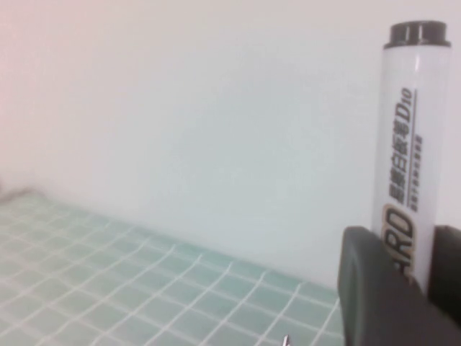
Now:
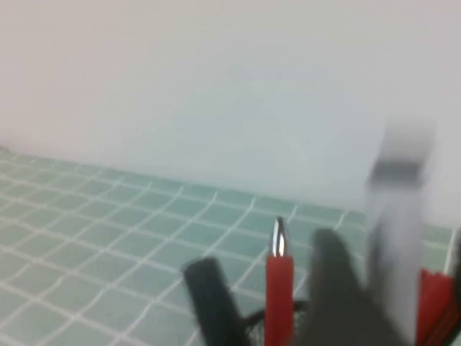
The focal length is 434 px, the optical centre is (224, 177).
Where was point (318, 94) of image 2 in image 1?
[324, 197]
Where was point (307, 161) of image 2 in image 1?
[312, 249]
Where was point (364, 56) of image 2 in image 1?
[363, 174]
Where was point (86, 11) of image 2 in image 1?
[132, 104]
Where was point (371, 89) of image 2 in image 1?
[367, 200]
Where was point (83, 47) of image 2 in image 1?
[125, 131]
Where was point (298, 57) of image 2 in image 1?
[308, 166]
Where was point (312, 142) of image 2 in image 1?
[317, 235]
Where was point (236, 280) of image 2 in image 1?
out of view
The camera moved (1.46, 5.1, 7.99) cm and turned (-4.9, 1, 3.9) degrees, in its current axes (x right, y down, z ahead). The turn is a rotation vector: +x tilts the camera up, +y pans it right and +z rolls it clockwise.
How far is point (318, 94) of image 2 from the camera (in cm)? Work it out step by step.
Match in image 1: (324, 197)
Lens distortion: small
Corrected for the turn = (324, 197) rotated by (4.9, -1, -3.9) degrees = (316, 153)
Parallax in y = 153 - 94 = 59 px
Pixels from centre = 153 - 177 = -24 px
Depth = (focal length * move down - pixels from centre * move ahead) / parallax = (434 * 5.1 - (-24) * 7.99) / 59 = (2213.4 - (-191.76)) / 59 = 2405.16 / 59 = 40.8 cm
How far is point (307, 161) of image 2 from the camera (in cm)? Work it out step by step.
Match in image 1: (312, 249)
Lens distortion: small
Corrected for the turn = (312, 249) rotated by (4.9, -1, -3.9) degrees = (307, 205)
Parallax in y = 205 - 161 = 44 px
Pixels from centre = 205 - 177 = 28 px
Depth = (focal length * move down - pixels from centre * move ahead) / parallax = (434 * 5.1 - 28 * 7.99) / 44 = (2213.4 - 223.72) / 44 = 1989.68 / 44 = 45.2 cm
